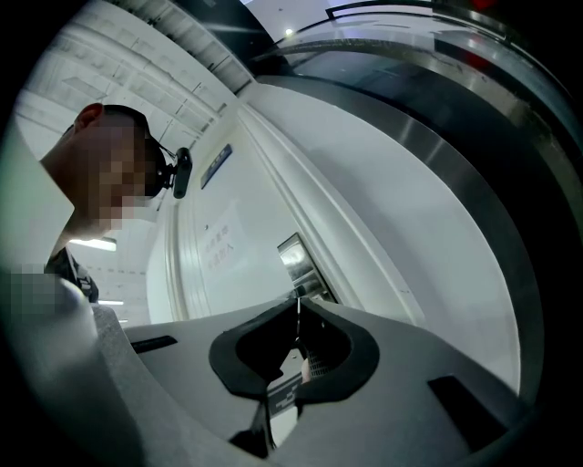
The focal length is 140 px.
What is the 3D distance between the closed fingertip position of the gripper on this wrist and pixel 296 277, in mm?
207

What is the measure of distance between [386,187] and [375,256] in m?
0.139

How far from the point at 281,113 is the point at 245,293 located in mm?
649

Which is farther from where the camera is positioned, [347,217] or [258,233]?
[258,233]

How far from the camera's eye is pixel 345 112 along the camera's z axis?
294mm

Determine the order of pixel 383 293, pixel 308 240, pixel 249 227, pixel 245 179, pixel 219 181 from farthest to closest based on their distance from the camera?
pixel 219 181 > pixel 245 179 > pixel 249 227 > pixel 308 240 > pixel 383 293

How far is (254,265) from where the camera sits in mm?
380

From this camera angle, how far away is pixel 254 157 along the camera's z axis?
481 mm

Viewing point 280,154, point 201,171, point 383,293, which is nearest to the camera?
point 383,293

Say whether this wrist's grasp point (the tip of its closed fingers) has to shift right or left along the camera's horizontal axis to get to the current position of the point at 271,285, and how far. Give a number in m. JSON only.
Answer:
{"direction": "left", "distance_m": 0.053}

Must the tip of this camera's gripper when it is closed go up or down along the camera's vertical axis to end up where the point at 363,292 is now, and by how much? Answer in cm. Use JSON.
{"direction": "down", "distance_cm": 5.0}

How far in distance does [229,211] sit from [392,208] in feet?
1.661

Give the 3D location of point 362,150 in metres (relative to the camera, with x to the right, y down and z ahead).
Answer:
(0.152, -0.181, 0.262)

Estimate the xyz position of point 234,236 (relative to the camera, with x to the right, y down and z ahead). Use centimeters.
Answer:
(-20.4, 1.7, 44.6)

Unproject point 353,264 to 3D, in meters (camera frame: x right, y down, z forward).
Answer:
(0.103, 0.057, 0.221)

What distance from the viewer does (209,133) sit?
0.831 meters

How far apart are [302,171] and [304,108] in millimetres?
298

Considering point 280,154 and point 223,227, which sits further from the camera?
point 223,227

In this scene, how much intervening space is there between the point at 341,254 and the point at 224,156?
28.09 inches

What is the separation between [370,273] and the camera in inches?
7.95

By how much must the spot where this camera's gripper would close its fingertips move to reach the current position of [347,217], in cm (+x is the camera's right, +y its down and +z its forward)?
(10.0, -7.8, 12.3)

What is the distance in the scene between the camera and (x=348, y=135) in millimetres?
284

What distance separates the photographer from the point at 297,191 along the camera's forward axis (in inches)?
12.20

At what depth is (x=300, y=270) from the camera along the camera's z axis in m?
0.305

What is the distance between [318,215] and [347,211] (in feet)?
0.199

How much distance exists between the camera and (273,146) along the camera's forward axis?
37.4cm

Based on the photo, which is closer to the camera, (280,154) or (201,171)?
(280,154)
